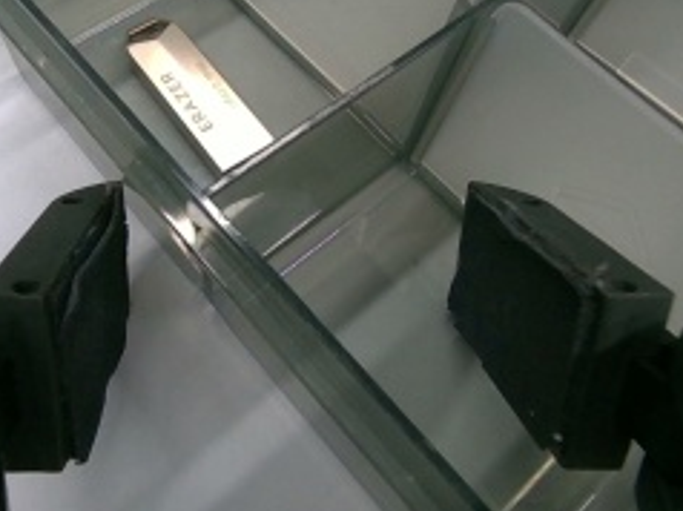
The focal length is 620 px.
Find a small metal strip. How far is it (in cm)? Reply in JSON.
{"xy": [202, 96], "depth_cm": 11.8}
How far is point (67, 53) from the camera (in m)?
0.075
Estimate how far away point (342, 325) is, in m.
0.105
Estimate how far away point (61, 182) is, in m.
0.116
